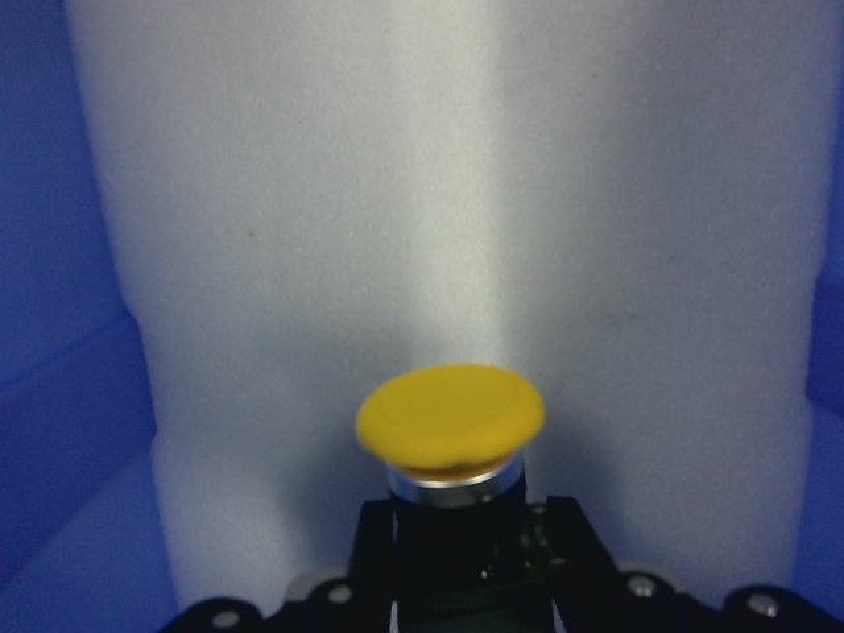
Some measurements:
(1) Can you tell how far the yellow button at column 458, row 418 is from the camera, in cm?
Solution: 13.1 cm
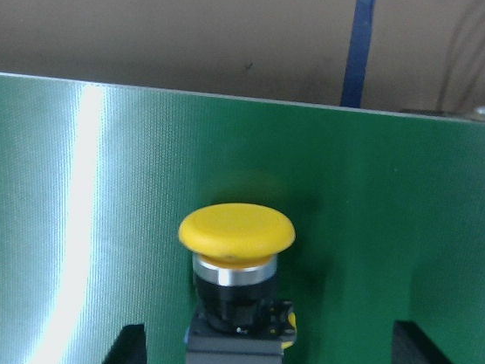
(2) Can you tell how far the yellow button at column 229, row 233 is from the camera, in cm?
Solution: 13.2 cm
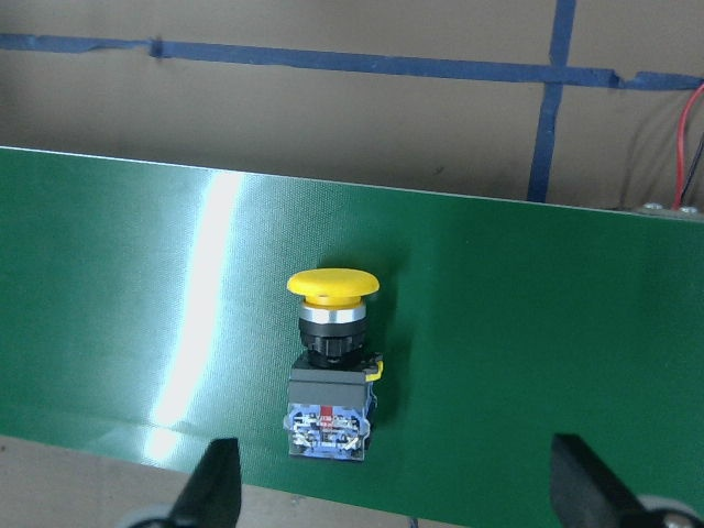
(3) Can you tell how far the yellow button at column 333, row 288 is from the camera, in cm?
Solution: 21.0 cm
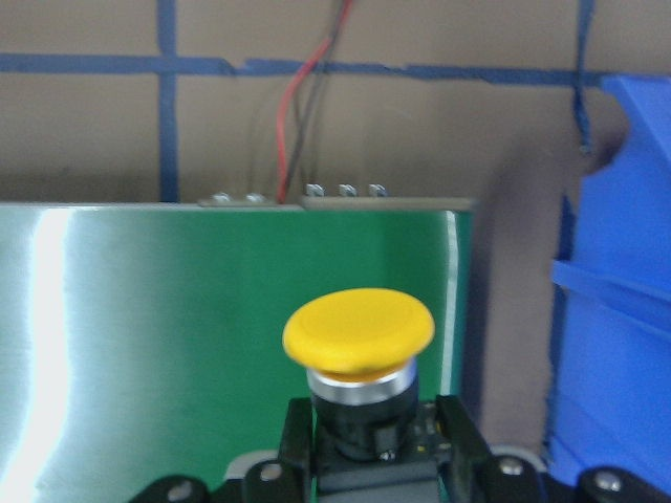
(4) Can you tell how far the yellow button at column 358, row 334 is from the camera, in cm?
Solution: 13.0 cm
